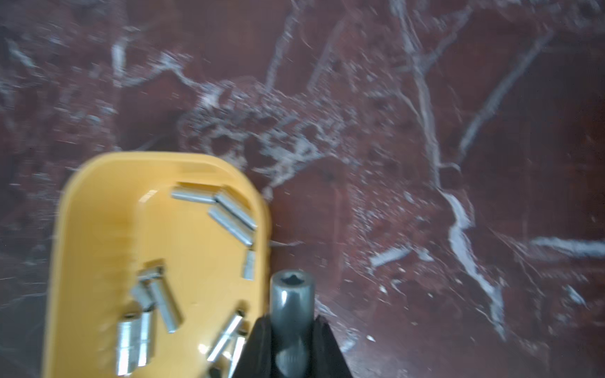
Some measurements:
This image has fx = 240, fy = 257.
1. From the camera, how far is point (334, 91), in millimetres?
222 millimetres.
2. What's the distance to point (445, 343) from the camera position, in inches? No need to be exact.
8 inches.
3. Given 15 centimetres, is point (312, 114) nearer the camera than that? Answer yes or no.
No.
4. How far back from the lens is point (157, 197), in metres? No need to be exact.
0.23 metres.
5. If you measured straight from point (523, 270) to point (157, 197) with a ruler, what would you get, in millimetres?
327 millimetres.
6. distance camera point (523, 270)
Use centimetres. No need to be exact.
20 centimetres.
